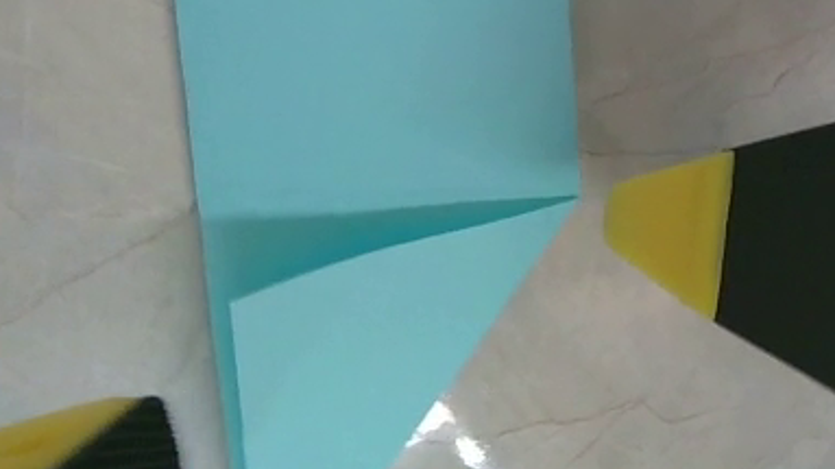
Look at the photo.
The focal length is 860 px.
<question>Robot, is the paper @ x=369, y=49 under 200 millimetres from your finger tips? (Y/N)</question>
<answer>Y</answer>
